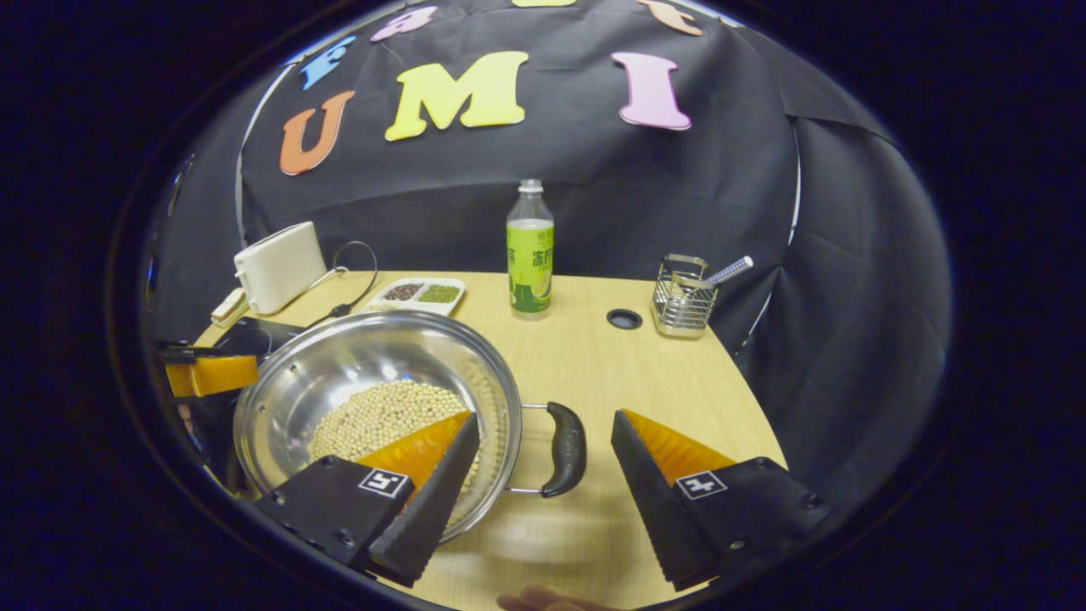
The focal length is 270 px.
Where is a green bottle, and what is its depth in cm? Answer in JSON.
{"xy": [529, 250], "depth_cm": 33.4}
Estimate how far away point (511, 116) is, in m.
0.46
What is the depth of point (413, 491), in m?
0.07
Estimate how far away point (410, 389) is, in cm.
24.1
